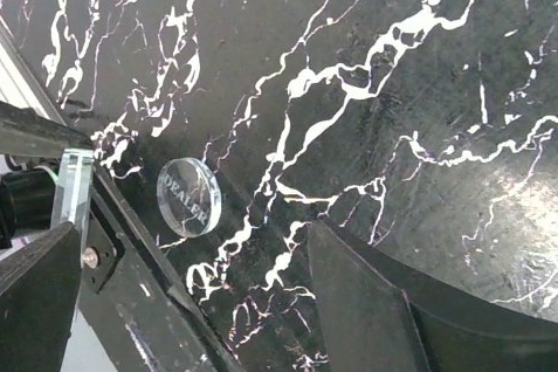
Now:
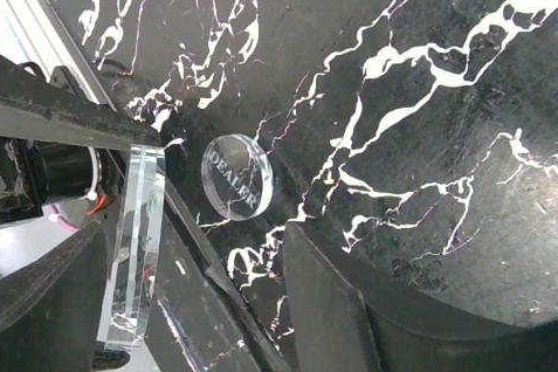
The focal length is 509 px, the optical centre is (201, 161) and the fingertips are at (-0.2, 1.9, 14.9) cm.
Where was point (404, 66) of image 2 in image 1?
[320, 84]
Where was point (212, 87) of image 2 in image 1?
[163, 116]
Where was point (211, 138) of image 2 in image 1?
[164, 163]
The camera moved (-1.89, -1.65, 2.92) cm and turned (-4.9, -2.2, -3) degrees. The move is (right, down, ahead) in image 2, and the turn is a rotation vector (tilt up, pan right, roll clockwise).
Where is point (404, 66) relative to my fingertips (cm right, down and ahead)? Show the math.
Same point in image 1: (320, 84)
Lens distortion: small
Without the rotation = (320, 84) rotated by (4.9, 2.2, 3) degrees = (348, 45)
Parallax in x = 348 - 404 = -56 px
Pixels from centre = 348 - 201 = 147 px
Depth = (focal length * move right - pixels from centre * move ahead) / parallax = (509 * (-1.89) - 147 * 2.92) / (-56) = (-962.01 - 429.24) / (-56) = -1391.25 / (-56) = 24.8 cm
Right of the camera = (x - centre x) * depth / focal length = (404 - 201) * 24.8 / 509 = 9.9 cm
Down from the camera = (y - centre y) * depth / focal length = (66 - 161) * 24.8 / 509 = -4.6 cm
Offset = (right, down, depth) - fingertips = (9.9, -4.6, 24.8) - (-0.2, 1.9, 14.9) = (10.1, -6.5, 9.9) cm
Between the fingers? no
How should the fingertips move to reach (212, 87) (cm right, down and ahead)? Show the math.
Same point in image 1: (163, 116)
Lens distortion: small
Without the rotation = (163, 116) rotated by (4.9, 2.2, 3) degrees = (186, 70)
Parallax in x = 186 - 212 = -26 px
Pixels from centre = 186 - 201 = -15 px
Depth = (focal length * move right - pixels from centre * move ahead) / parallax = (509 * (-1.89) - (-15) * 2.92) / (-26) = (-962.01 - (-43.8)) / (-26) = -918.21 / (-26) = 35.3 cm
Right of the camera = (x - centre x) * depth / focal length = (212 - 201) * 35.3 / 509 = 0.8 cm
Down from the camera = (y - centre y) * depth / focal length = (87 - 161) * 35.3 / 509 = -5.1 cm
Offset = (right, down, depth) - fingertips = (0.8, -5.1, 35.3) - (-0.2, 1.9, 14.9) = (1.0, -7.0, 20.4) cm
Between the fingers? no
